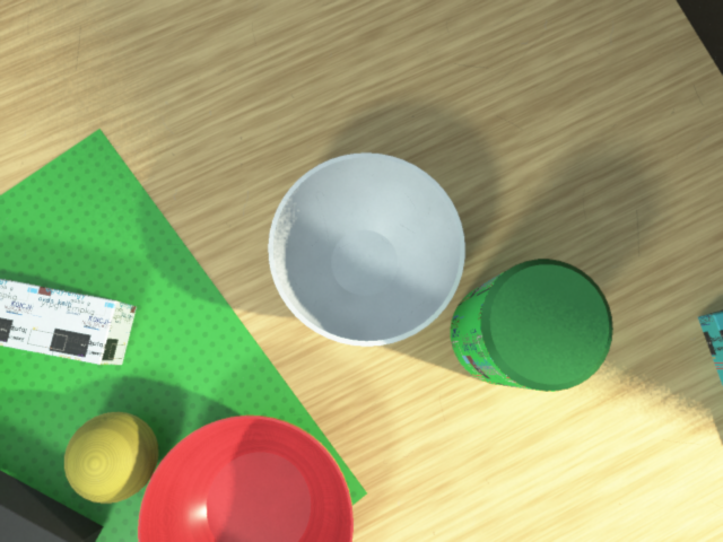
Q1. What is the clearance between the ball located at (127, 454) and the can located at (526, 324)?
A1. Roughly 8.3 inches.

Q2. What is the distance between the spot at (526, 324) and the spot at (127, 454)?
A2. Roughly 10.0 inches.

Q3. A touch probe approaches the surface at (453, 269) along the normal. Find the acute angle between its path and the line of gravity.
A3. Roughly 80 deg.

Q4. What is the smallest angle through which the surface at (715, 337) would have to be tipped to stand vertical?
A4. Roughly 1 deg.

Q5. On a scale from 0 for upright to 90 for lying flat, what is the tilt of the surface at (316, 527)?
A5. Roughly 50 deg.

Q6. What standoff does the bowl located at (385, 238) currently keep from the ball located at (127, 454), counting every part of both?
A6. Roughly 4.8 inches.

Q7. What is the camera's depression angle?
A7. Roughly 81 deg.

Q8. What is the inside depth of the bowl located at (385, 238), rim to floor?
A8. Roughly 2.3 inches.

